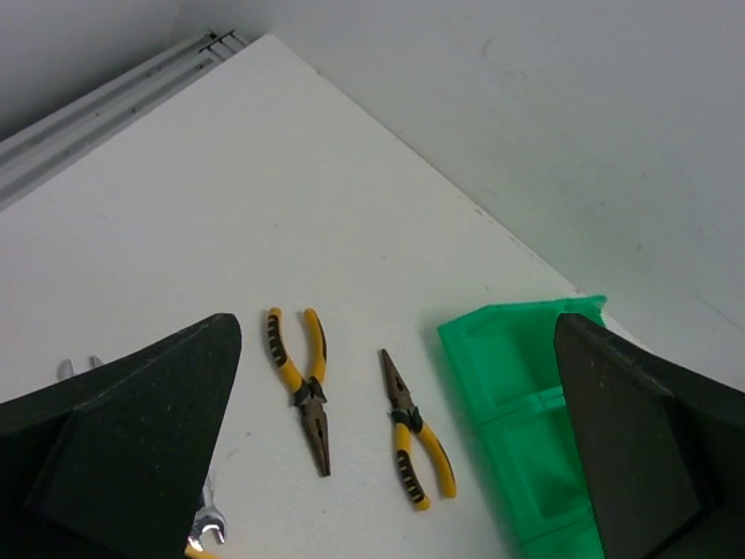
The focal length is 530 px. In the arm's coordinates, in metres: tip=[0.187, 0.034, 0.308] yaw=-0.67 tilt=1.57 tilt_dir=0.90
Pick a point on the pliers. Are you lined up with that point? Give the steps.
Pliers: pixel (309, 397)
Spot straight below the gripper: (135, 536)
Gap right in the image ≈ 0.110 m
Gap up in the image ≈ 0.129 m
Image right, in the arm's axes = (cos(yaw), sin(yaw)) = (cos(-0.67), sin(-0.67)) = (0.784, -0.621)
Image up, in the arm's axes = (-sin(yaw), cos(yaw)) = (0.621, 0.784)
Move = gap right * image right + gap up * image up = 0.110 * (0.784, -0.621) + 0.129 * (0.621, 0.784) = (0.166, 0.033) m
Goal = tip + move = (0.187, 0.034) + (0.166, 0.033) = (0.353, 0.067) m
Length of the move = sqrt(0.166^2 + 0.033^2) = 0.169 m
Lined up (within 0.02 m)? 0.169 >= 0.02, so no
